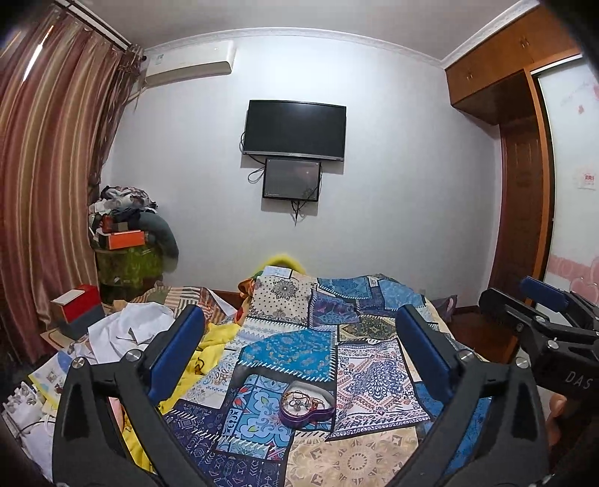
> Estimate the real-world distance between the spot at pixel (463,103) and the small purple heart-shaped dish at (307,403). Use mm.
2387
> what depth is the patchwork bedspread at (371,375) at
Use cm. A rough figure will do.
40
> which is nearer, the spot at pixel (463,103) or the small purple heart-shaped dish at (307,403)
small purple heart-shaped dish at (307,403)
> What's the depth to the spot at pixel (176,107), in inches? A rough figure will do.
59
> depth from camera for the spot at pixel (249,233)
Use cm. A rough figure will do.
170
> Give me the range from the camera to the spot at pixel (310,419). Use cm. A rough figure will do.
31
